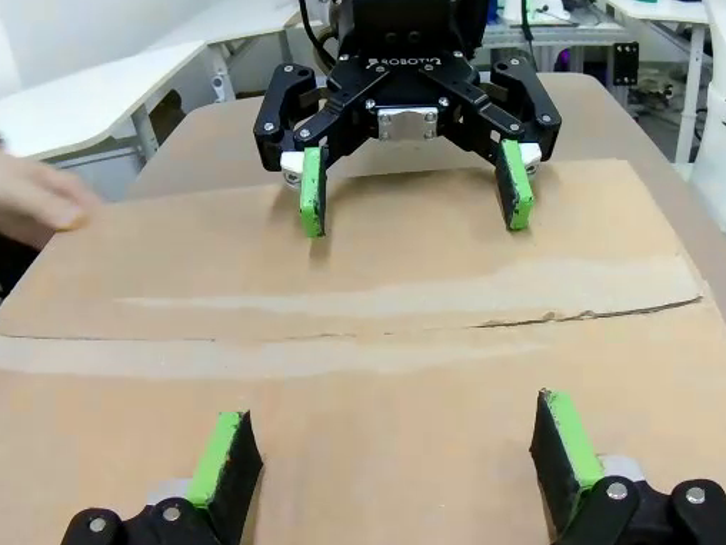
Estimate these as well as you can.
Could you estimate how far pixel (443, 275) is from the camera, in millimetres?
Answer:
Roughly 201 mm.
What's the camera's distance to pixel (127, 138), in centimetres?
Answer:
Roughly 101.7 cm.
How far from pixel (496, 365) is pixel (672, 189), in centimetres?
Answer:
Roughly 37.1 cm.
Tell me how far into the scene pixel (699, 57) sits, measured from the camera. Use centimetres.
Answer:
Roughly 135.3 cm.
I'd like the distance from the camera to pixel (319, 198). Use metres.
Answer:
Roughly 0.222 m.
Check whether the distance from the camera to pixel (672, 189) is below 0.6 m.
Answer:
Yep.
